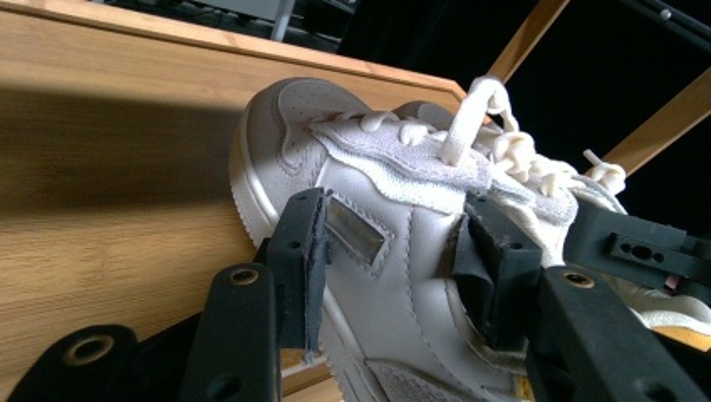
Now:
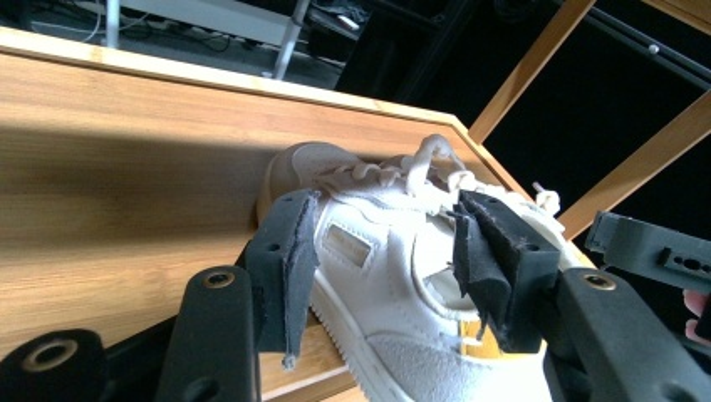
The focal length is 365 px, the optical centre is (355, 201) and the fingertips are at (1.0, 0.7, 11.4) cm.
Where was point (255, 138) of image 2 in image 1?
[229, 98]
